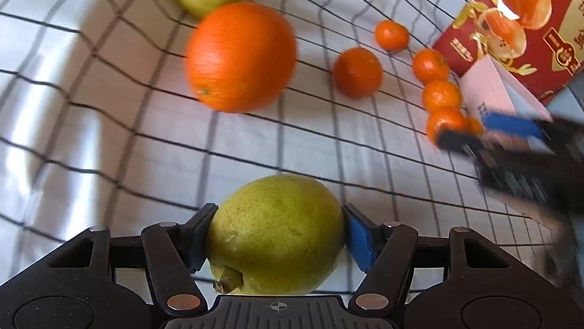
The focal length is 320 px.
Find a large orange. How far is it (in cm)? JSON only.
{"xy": [242, 51], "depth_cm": 17.3}
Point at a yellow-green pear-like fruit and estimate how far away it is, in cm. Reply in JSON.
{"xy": [275, 238], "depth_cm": 10.7}
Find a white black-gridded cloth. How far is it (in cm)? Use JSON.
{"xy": [71, 122], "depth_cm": 15.4}
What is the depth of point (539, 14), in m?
0.318
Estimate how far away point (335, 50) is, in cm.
32.3
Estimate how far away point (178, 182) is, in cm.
17.5
